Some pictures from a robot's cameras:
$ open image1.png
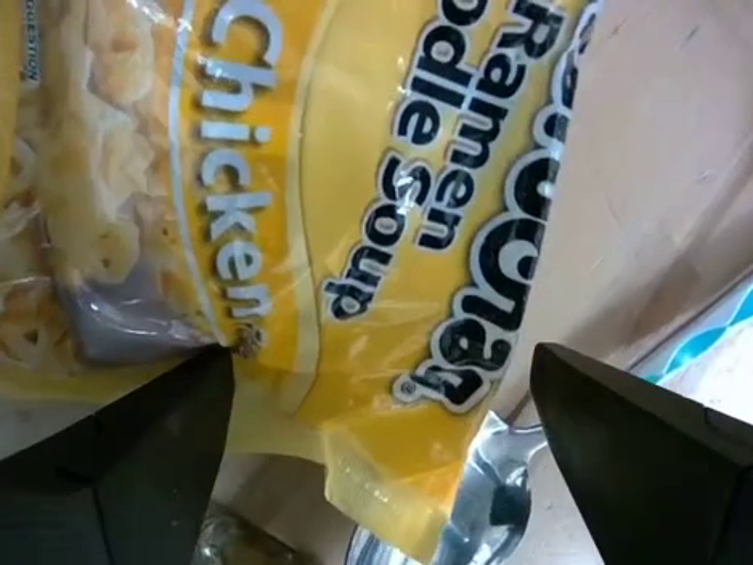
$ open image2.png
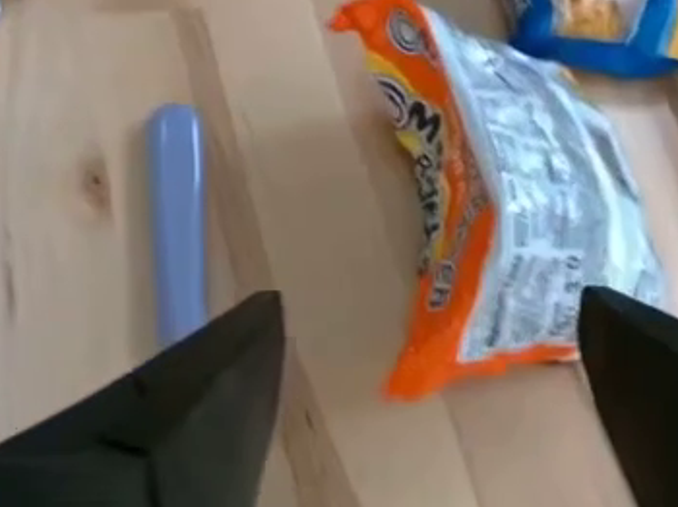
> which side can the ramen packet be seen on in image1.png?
left
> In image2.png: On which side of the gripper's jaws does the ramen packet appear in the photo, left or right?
right
